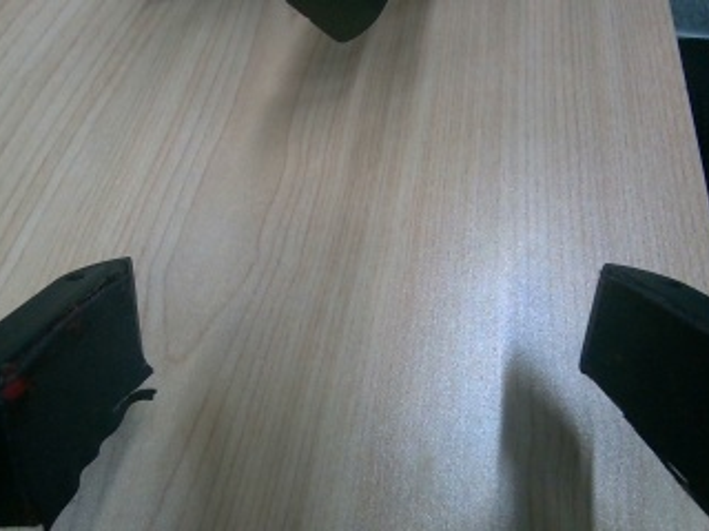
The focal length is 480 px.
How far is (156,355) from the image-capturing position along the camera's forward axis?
111 mm

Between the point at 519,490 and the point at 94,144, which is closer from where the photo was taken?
the point at 519,490

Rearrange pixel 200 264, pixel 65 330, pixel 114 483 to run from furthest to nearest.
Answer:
pixel 200 264
pixel 114 483
pixel 65 330

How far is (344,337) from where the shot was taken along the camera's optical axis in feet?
0.375

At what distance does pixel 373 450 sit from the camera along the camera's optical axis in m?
0.103

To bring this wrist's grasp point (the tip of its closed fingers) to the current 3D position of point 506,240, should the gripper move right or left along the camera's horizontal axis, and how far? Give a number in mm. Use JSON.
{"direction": "right", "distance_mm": 38}

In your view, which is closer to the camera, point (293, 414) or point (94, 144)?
point (293, 414)

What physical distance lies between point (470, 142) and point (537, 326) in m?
0.058

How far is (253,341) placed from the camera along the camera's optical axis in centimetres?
11.3

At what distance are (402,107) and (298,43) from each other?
46 millimetres

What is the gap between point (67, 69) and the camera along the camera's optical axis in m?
0.157

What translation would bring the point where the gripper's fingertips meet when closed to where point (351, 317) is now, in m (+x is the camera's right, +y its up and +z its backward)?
(-0.002, -0.005, -0.003)

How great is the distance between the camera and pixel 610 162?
0.140 metres

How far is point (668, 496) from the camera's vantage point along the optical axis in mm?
100

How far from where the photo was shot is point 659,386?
78 millimetres

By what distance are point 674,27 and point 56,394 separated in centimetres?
20.7

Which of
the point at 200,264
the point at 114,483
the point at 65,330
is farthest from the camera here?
the point at 200,264

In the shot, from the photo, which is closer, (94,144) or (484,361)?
(484,361)

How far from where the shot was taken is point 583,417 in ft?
0.351

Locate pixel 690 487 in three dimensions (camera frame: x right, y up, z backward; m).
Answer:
(0.049, -0.032, -0.074)

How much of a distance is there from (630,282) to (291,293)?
0.234 feet

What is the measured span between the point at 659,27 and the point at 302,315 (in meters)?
0.156

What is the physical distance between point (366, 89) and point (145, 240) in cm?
8.2

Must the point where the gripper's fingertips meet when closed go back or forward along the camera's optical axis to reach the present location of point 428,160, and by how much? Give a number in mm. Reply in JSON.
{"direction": "forward", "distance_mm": 26}

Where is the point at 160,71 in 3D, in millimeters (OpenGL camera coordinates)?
(-65, 65, -156)

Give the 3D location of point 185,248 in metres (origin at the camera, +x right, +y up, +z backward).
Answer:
(-0.045, 0.004, -0.125)

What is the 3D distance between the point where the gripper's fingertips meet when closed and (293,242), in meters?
0.025
